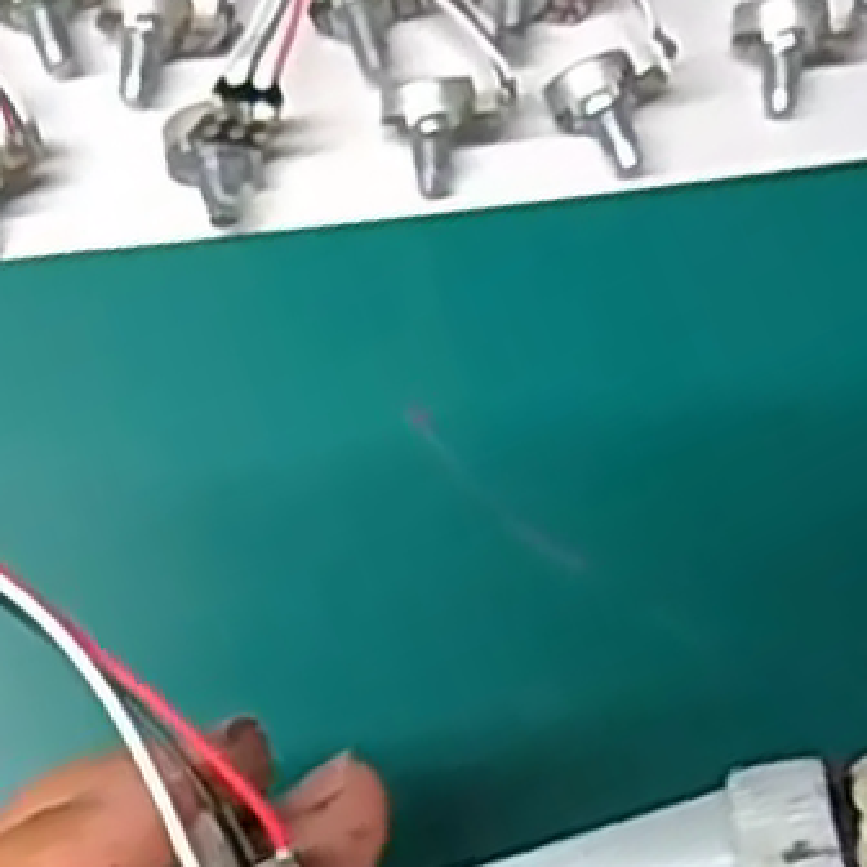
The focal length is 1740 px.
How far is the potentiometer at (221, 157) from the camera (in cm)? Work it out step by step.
Endpoints: (233, 88), (233, 227)
Physical size ≈ 2.4 cm
Size in pixels = 227 - 88 = 139 px
Depth = focal length · physical size / size in pixels = 1740 · 2.4 / 139 = 30.0 cm
